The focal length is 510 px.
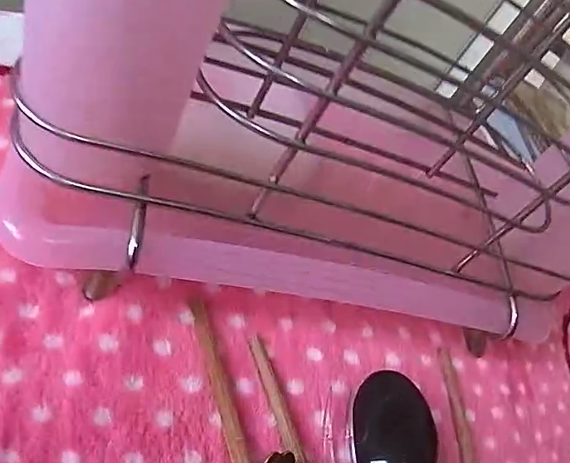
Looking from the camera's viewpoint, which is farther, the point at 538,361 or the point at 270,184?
the point at 538,361

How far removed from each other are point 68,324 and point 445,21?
105.8cm

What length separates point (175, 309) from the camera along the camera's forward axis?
0.192m

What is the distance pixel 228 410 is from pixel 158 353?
0.033m

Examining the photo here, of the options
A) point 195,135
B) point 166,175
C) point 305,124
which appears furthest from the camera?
point 195,135

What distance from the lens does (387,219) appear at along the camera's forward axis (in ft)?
0.593

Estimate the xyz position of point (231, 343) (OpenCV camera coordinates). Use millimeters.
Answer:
(-20, 43, 194)

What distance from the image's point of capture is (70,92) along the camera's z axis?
0.134 m

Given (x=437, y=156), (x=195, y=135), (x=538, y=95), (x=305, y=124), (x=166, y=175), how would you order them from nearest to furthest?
(x=305, y=124)
(x=166, y=175)
(x=195, y=135)
(x=437, y=156)
(x=538, y=95)

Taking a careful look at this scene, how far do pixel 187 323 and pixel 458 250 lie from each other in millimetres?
125

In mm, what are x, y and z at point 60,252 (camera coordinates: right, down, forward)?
(-72, 5, 154)

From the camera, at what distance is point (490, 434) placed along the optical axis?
22.4 cm

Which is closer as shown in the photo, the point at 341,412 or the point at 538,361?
the point at 341,412

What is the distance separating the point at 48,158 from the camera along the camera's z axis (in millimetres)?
153

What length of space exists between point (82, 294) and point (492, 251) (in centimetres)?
16.7

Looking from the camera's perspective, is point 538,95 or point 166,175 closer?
point 166,175

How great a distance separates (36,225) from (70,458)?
77 millimetres

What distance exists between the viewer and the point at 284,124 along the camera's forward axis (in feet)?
0.751

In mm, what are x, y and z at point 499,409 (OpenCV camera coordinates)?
(113, 85, 236)

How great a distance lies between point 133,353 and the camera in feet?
0.565

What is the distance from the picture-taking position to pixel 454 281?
218 mm

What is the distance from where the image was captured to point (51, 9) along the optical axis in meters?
0.117

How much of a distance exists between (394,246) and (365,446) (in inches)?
3.24
